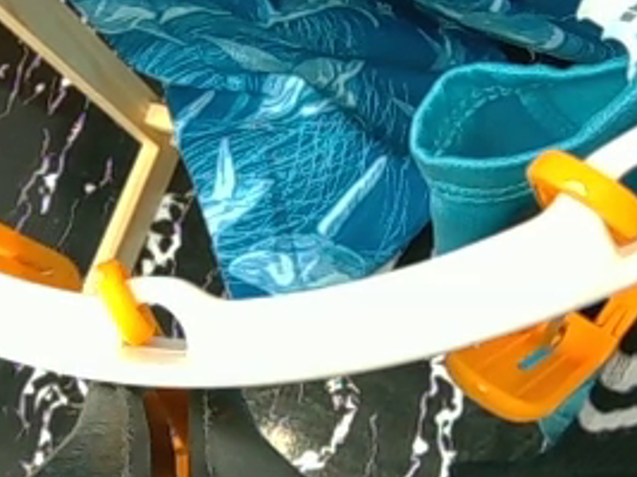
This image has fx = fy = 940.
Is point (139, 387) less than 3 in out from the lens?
No.
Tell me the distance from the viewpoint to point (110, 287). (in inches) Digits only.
4.8
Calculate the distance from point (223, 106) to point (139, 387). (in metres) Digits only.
0.371
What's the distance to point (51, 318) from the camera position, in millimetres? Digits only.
127
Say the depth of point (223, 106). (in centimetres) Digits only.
48.4
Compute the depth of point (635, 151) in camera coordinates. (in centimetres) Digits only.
10.6
